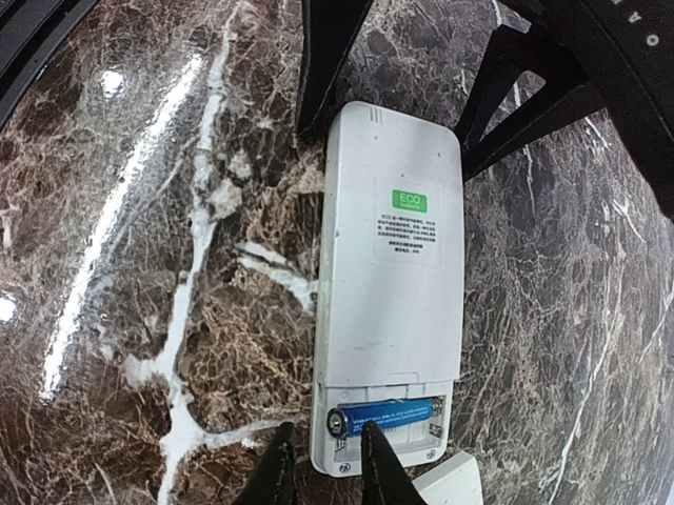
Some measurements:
**Question:** How far off is the spot at pixel (528, 40) from whoever took this picture, in mm?
**Answer:** The picture puts the spot at pixel (528, 40) at a depth of 109 millimeters.

**Question:** How far away from the viewer does the spot at pixel (223, 117) sit, in mm?
**Answer:** As far as I can tell, the spot at pixel (223, 117) is 125 millimeters from the camera.

**Question:** What's the depth of the spot at pixel (314, 356) in this frame, in mm?
**Answer:** The spot at pixel (314, 356) lies at roughly 120 millimeters from the camera.

**Question:** How much distance lies between the spot at pixel (339, 299) and the spot at pixel (235, 443), point to point, in mm?
**Answer:** The spot at pixel (235, 443) lies at a distance from the spot at pixel (339, 299) of about 63 millimeters.

**Question:** Say which is more distant from the camera: the spot at pixel (460, 29) or the spot at pixel (369, 38).
**Answer:** Given the spot at pixel (460, 29) and the spot at pixel (369, 38), the farther one from the lens is the spot at pixel (460, 29).

**Question:** Next, the distance between the spot at pixel (223, 117) and the spot at pixel (314, 356). [mm]
**Answer:** The spot at pixel (223, 117) and the spot at pixel (314, 356) sit about 93 millimeters from each other.

